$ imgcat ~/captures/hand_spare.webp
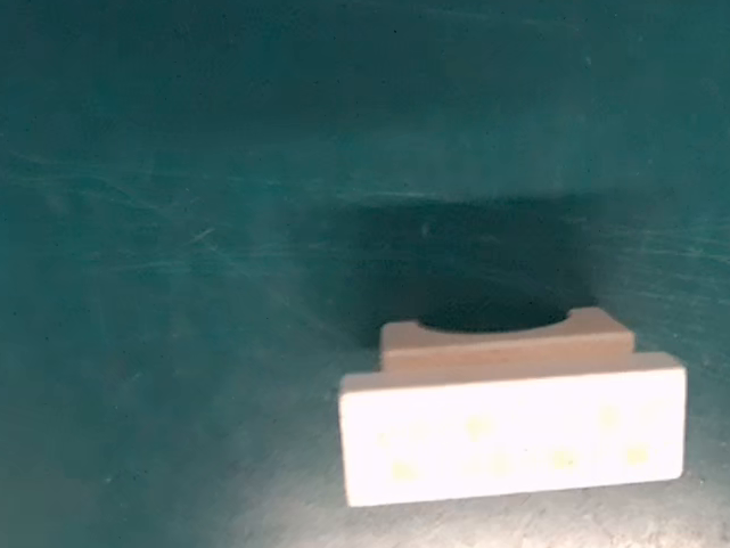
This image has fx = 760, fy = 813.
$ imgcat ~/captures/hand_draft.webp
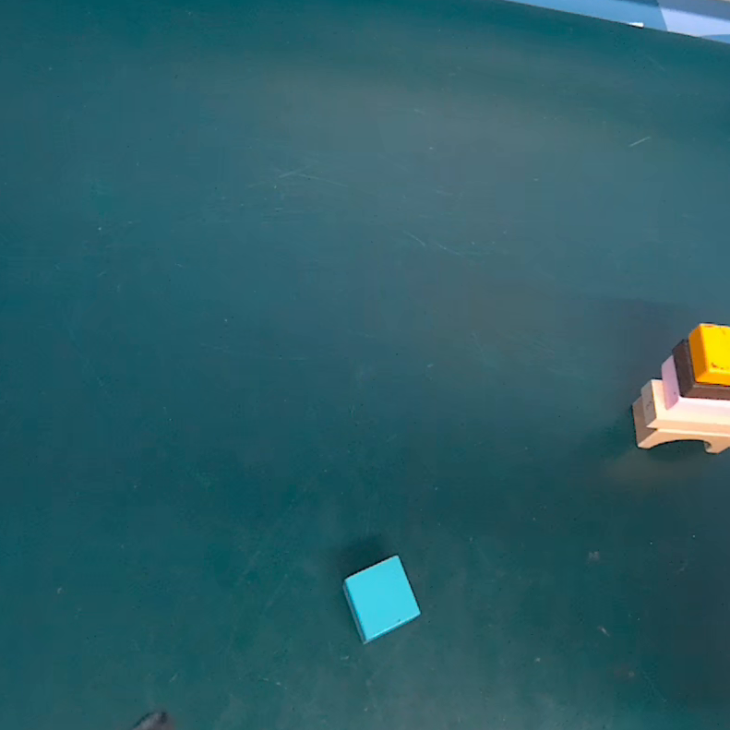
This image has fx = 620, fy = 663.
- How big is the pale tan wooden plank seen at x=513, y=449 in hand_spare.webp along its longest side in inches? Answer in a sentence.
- At its longest, the pale tan wooden plank seen at x=513, y=449 in hand_spare.webp measures roughly 2.8 inches.
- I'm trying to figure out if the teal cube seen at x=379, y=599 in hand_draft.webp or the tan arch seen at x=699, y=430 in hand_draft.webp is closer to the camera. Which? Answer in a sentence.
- Checking the teal cube seen at x=379, y=599 in hand_draft.webp against the tan arch seen at x=699, y=430 in hand_draft.webp, the one with less depth is the teal cube.
